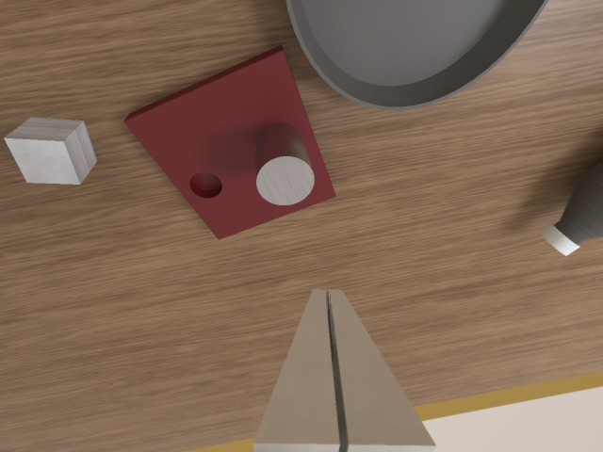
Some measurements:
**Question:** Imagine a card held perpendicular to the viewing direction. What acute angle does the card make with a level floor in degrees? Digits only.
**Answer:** 42

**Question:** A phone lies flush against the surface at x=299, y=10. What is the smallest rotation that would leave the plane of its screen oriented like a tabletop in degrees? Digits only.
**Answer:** 67

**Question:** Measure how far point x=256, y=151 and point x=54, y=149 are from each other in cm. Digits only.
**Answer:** 11.7

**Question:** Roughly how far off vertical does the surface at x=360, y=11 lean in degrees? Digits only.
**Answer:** 90

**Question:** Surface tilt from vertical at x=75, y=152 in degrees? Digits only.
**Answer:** 0

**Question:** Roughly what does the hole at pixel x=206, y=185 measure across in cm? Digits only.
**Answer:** 2.3

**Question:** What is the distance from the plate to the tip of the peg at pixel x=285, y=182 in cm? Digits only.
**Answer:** 4.5

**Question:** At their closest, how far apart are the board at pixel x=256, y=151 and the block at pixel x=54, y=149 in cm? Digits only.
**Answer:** 3.0

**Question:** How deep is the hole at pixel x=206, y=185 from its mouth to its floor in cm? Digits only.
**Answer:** 1.0

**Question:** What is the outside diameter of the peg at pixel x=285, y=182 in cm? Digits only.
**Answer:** 3.4

